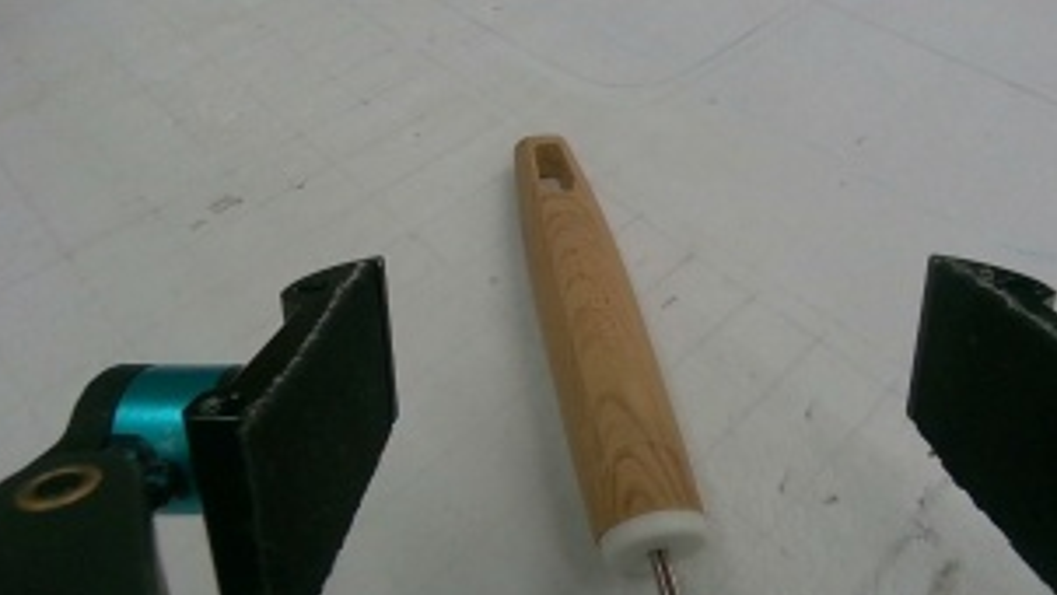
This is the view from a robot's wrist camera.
[request] Check whether the width of the handle @ (642, 505) is under 9 mm. Answer yes or no.
[reply] No.
[request] Let me know the depth of the handle @ (642, 505). [millimeters] Leave out the unit.
[reply] 134
